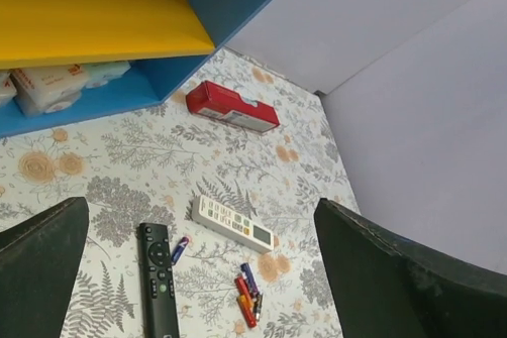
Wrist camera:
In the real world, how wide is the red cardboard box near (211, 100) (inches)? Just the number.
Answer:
2.1
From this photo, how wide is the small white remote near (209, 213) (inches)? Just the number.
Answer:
1.5
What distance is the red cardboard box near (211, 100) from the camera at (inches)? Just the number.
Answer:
25.2
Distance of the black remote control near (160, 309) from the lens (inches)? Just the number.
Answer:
17.3
